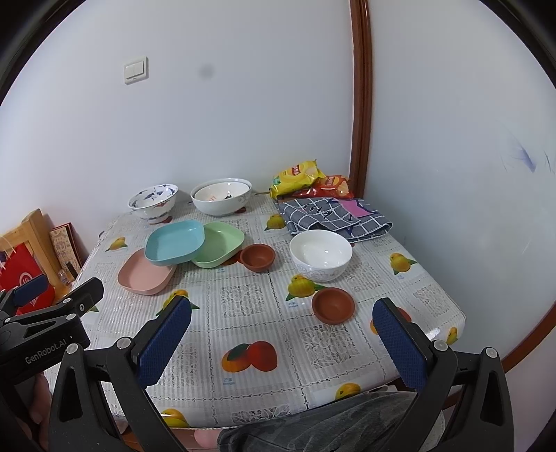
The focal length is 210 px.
Looking at this image, is the white bowl at <321, 255> narrow enough for a gripper whose fingers open to 30 cm? Reply YES or NO. YES
Keeping the brown dish at <333, 305> where it is, which way must the green plate at <225, 239> be moved to reach it, right or left? right
Compared to the green plate at <225, 239>, is the white bowl at <321, 255> more to the left or to the right in this photo? right
If the brown dish at <333, 305> were pushed to the green plate at <225, 239>, would it move closer to the viewer or farther from the viewer? farther
